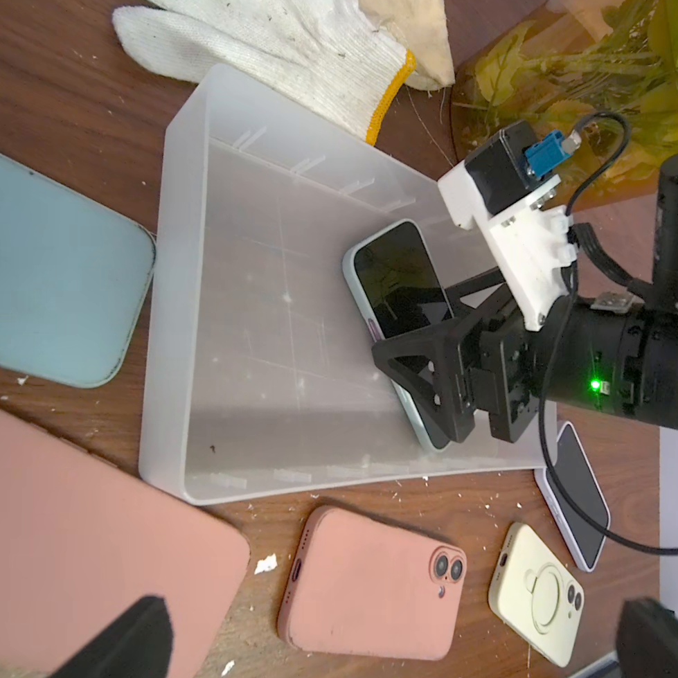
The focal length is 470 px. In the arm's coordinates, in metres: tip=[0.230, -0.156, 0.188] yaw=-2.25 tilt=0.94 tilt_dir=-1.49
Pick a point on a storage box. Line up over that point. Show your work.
Storage box: pixel (270, 401)
Going straight down, the gripper lands at: (129, 485)
Offset right in the image ≈ 0.072 m
Offset up in the image ≈ 0.035 m
Image right, in the arm's axes = (cos(yaw), sin(yaw)) = (cos(-2.25), sin(-2.25)) = (-0.628, -0.778)
Image up, in the arm's axes = (-sin(yaw), cos(yaw)) = (0.778, -0.628)
Move = offset right * image right + offset up * image up = 0.072 * (-0.628, -0.778) + 0.035 * (0.778, -0.628) = (-0.018, -0.078) m
Target = tip + move = (0.230, -0.156) + (-0.018, -0.078) = (0.212, -0.234) m
Distance to move = sqrt((-0.018)^2 + (-0.078)^2) = 0.080 m
Lined up before the move (within 0.02 m)? 0.080 >= 0.02, so no
